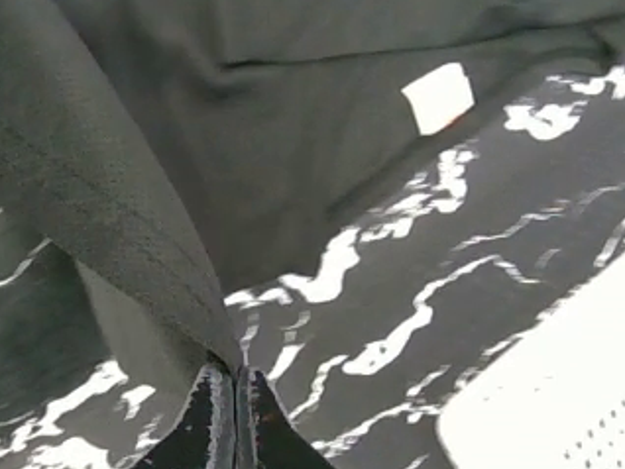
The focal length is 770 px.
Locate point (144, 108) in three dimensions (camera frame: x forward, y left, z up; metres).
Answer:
(0.323, 0.071, 0.053)

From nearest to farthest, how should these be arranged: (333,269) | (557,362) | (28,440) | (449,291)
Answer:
(28,440)
(333,269)
(449,291)
(557,362)

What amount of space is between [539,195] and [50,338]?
0.854ft

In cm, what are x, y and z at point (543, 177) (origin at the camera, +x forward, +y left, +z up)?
(41.9, -12.0, 2.9)

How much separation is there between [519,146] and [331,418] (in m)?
0.170

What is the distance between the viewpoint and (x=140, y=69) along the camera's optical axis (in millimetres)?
321

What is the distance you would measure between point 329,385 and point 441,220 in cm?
10.0

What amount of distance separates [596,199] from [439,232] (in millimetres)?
103

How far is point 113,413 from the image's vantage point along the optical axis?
328 mm

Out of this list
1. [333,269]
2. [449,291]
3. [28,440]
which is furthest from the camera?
[449,291]

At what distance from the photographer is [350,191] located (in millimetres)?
369

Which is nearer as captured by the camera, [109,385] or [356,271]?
[109,385]

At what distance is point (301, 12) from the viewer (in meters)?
0.350

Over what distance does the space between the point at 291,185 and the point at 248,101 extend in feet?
0.140

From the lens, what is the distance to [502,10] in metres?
0.398

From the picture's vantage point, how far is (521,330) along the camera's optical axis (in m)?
0.422

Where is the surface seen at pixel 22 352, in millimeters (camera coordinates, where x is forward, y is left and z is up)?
(309, 121, -49)

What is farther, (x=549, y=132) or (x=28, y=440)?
(x=549, y=132)

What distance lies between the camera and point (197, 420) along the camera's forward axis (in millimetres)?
111

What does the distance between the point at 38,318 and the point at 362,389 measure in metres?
0.162

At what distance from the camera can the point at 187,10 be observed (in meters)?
0.327

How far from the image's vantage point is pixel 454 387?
1.332 feet

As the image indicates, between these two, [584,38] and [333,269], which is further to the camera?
[584,38]
